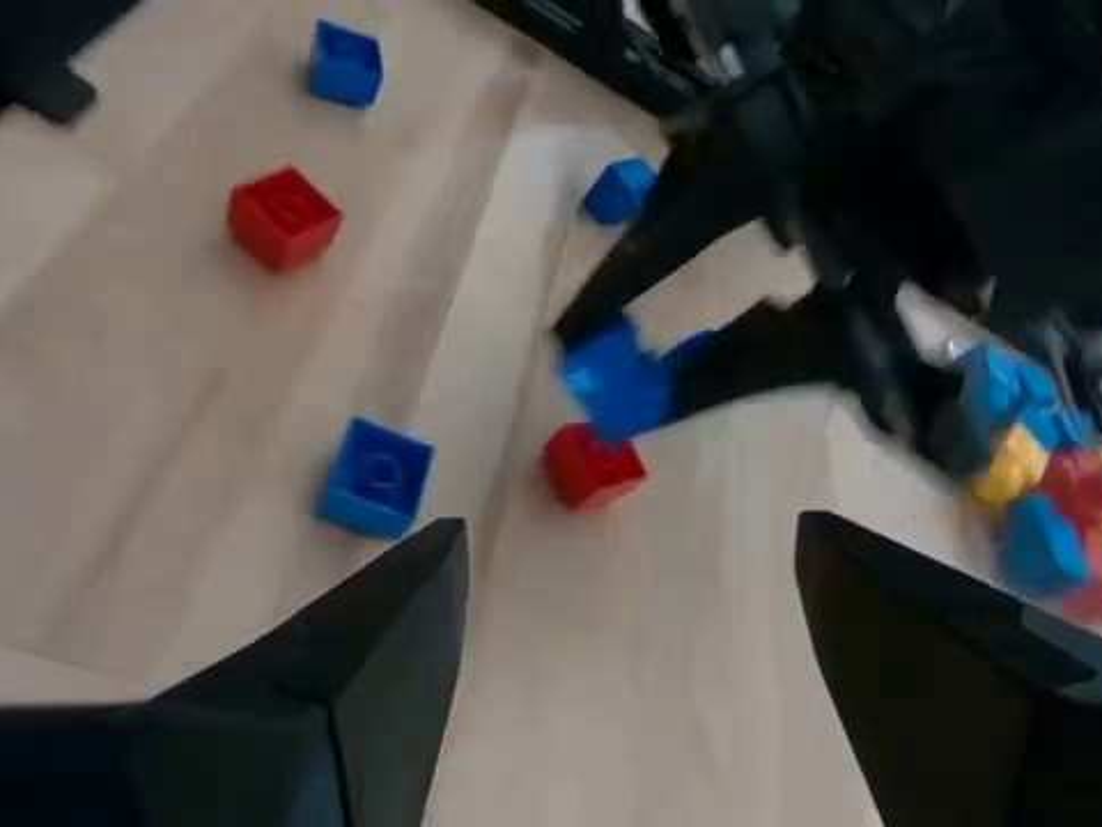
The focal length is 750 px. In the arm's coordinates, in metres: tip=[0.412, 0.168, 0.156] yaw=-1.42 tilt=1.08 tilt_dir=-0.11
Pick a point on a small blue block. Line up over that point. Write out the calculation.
Small blue block: at (382, 462)
Going straight down, the gripper lands at: (355, 773)
Gap right in the picture ≈ -0.012 m (measured parallel to the ground, though from here the point appears right of the landing spot)
Gap up in the picture ≈ 0.096 m
Picture right, in the arm's axes = (cos(yaw), sin(yaw)) = (cos(-1.42), sin(-1.42)) = (0.150, -0.989)
Picture up, in the arm's axes = (-sin(yaw), cos(yaw)) = (0.989, 0.150)
Move = gap right · picture right + gap up · picture up = -0.012 · (0.150, -0.989) + 0.096 · (0.989, 0.150) = (0.093, 0.026) m
Goal = tip + move = (0.412, 0.168) + (0.093, 0.026) = (0.505, 0.194) m
Length of the move = √(0.093² + 0.026²) = 0.097 m
Lined up to begin with (within 0.02 m)? 0.097 ≥ 0.02, so no
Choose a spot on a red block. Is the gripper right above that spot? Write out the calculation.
Red block: at (285, 219)
Going straight down, the gripper lands at: (355, 773)
Gap right in the picture ≈ -0.068 m
Gap up in the picture ≈ 0.192 m
Picture right, in the arm's axes = (cos(yaw), sin(yaw)) = (cos(-1.42), sin(-1.42)) = (0.150, -0.989)
Picture up, in the arm's axes = (-sin(yaw), cos(yaw)) = (0.989, 0.150)
Move = gap right · picture right + gap up · picture up = -0.068 · (0.150, -0.989) + 0.192 · (0.989, 0.150) = (0.180, 0.096) m
Goal = tip + move = (0.412, 0.168) + (0.180, 0.096) = (0.592, 0.264) m
Length of the move = √(0.180² + 0.096²) = 0.204 m
Lined up (within 0.02 m)? 0.204 ≥ 0.02, so no
